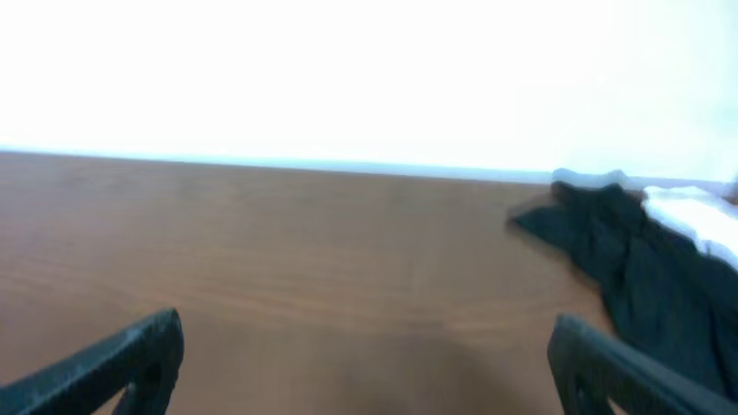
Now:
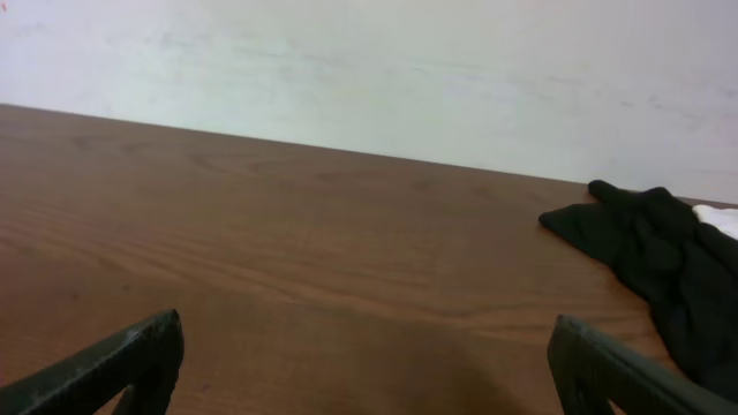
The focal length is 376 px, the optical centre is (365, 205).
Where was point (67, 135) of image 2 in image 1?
[54, 178]
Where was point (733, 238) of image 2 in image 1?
[672, 224]
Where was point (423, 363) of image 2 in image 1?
[404, 365]
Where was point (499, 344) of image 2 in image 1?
[471, 341]
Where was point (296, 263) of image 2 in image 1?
[286, 284]
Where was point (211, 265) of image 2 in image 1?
[207, 294]
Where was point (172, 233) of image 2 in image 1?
[168, 267]
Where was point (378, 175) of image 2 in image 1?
[356, 192]
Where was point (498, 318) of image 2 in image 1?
[470, 318]
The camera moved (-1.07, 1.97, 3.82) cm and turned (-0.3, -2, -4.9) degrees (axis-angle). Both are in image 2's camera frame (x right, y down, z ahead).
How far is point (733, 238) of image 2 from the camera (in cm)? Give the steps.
In image 1: (672, 224)
Lens distortion: small
Without the rotation = (672, 224) rotated by (0.3, 2, 4.9) degrees = (692, 250)
Disparity in x = 692 - 733 = -41 px
Pixels from centre = 692 - 365 = 327 px
Depth = (focal length * move right - pixels from centre * move ahead) / disparity = (376 * (-1.07) - 327 * 3.82) / (-41) = (-402.32 - 1249.14) / (-41) = -1651.46 / (-41) = 40.3 cm
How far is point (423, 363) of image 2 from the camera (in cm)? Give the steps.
In image 1: (404, 365)
Lens distortion: small
Without the rotation = (404, 365) rotated by (0.3, 2, 4.9) degrees = (403, 367)
Disparity in x = 403 - 423 = -20 px
Pixels from centre = 403 - 365 = 38 px
Depth = (focal length * move right - pixels from centre * move ahead) / disparity = (376 * (-1.07) - 38 * 3.82) / (-20) = (-402.32 - 145.16) / (-20) = -547.48 / (-20) = 27.4 cm
